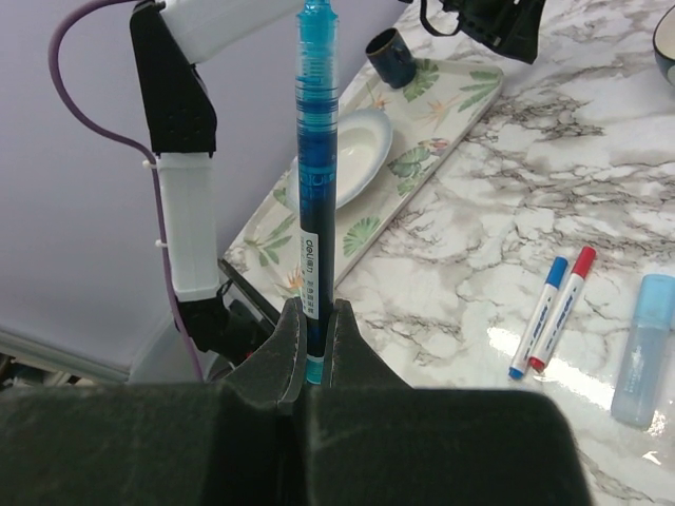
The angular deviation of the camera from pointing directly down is 51 degrees.
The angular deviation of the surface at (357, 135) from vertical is 54 degrees.
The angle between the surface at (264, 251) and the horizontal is 4 degrees.
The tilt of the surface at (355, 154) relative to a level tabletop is 6 degrees.
